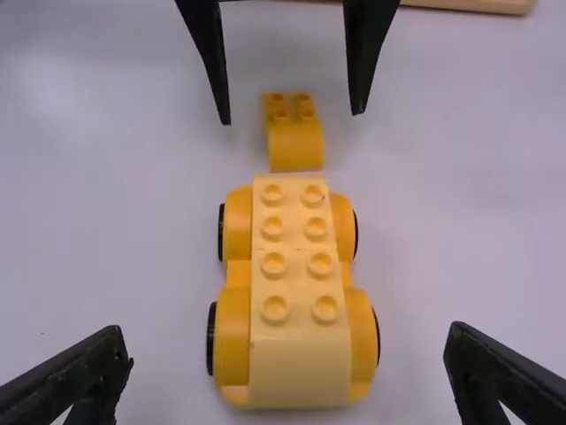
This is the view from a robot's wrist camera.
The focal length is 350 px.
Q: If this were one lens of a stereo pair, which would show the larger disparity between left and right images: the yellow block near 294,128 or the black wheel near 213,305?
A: the black wheel
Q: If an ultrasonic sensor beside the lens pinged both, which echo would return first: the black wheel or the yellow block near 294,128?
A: the black wheel
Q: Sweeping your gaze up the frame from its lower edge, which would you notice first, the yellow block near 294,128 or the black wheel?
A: the black wheel
